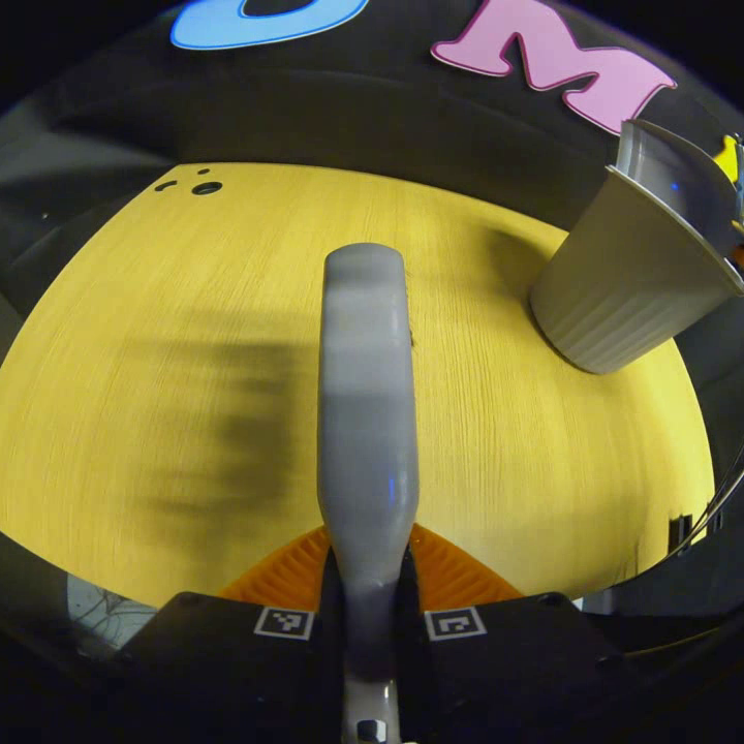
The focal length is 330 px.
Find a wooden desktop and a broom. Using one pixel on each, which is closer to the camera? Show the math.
Wooden desktop: pixel (176, 342), depth ≈ 28.1 cm
Broom: pixel (365, 393), depth ≈ 10.3 cm
Compare the depths: 10.3 < 28.1
Answer: broom
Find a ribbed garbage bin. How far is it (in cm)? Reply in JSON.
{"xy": [625, 295], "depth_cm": 25.8}
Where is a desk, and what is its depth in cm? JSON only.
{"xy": [145, 310], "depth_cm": 29.0}
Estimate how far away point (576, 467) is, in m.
0.308
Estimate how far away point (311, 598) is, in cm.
7.6
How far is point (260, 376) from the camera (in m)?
0.283
